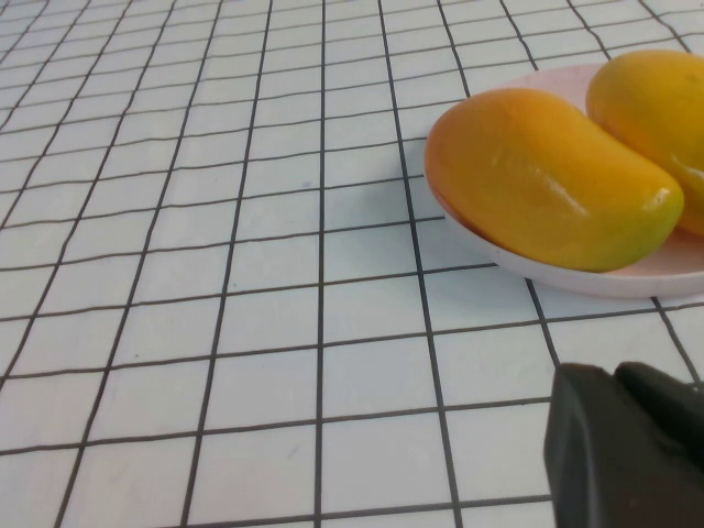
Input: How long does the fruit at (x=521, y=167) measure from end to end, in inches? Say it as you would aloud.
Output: five inches
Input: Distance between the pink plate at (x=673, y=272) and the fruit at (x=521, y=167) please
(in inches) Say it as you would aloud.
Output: three inches
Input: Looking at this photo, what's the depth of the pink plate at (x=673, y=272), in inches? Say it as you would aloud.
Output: twelve inches
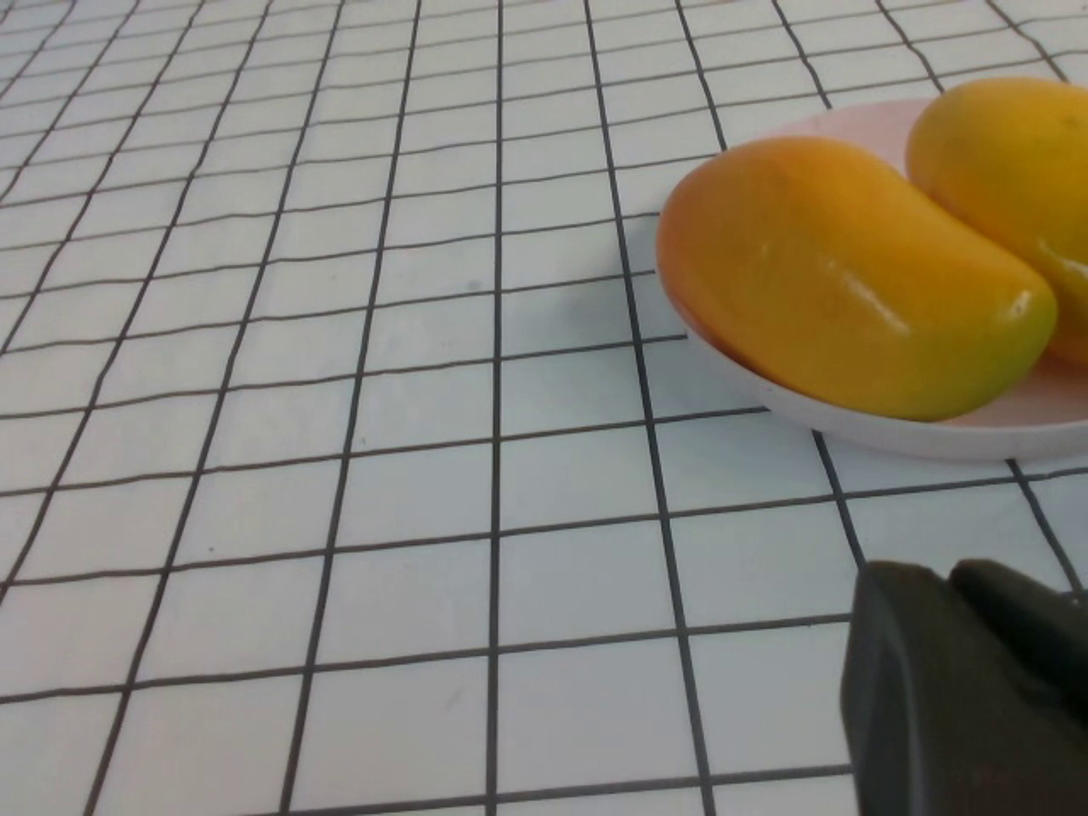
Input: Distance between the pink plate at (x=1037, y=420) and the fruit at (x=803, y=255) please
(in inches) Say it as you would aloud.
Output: three inches
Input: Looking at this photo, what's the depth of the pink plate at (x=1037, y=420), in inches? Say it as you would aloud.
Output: twelve inches
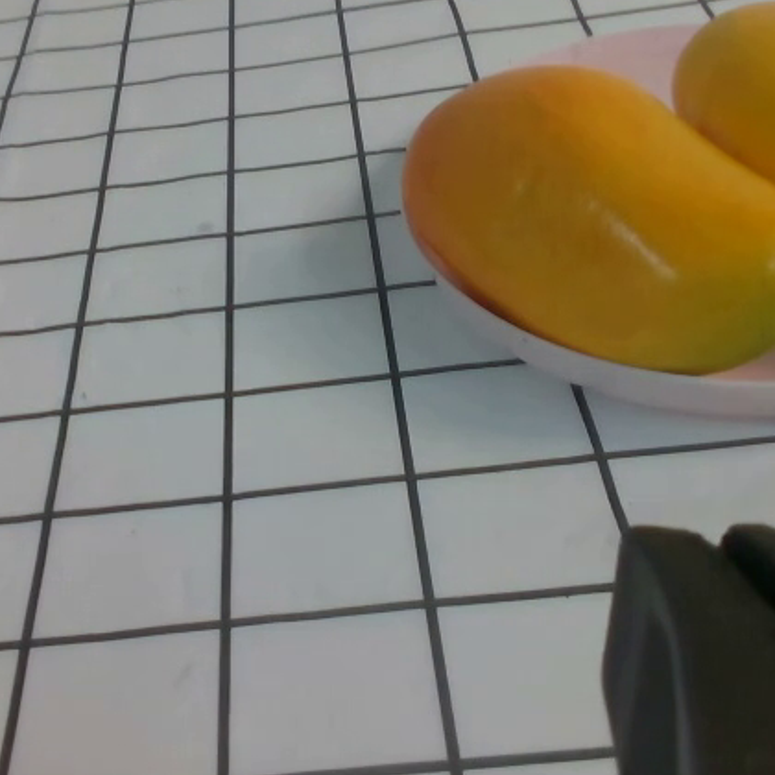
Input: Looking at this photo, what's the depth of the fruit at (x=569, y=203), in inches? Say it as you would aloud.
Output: eleven inches
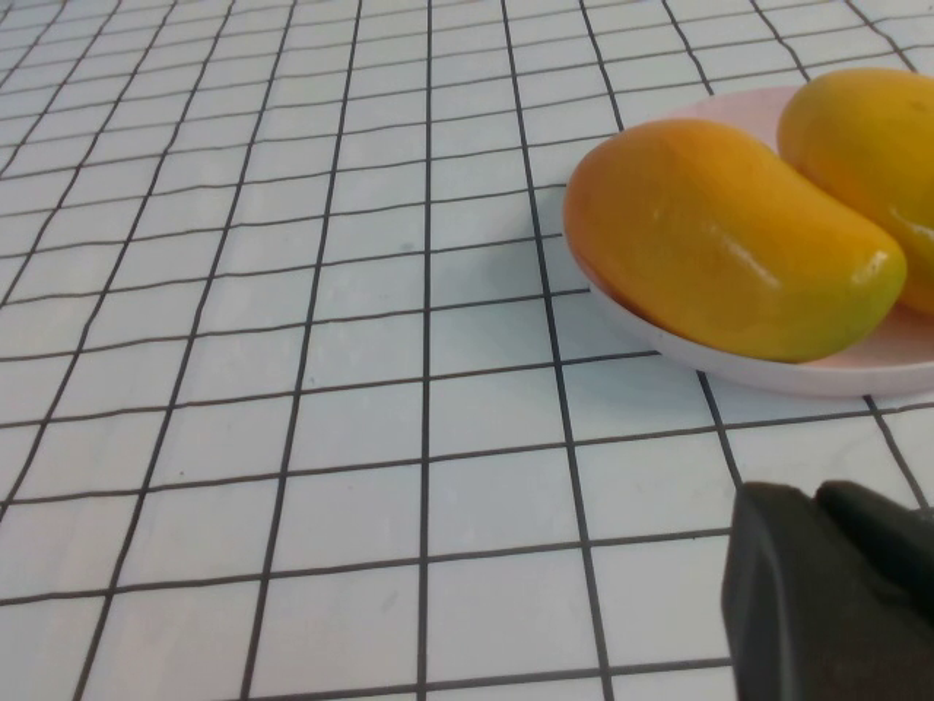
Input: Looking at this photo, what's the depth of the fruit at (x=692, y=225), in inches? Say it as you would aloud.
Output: eleven inches
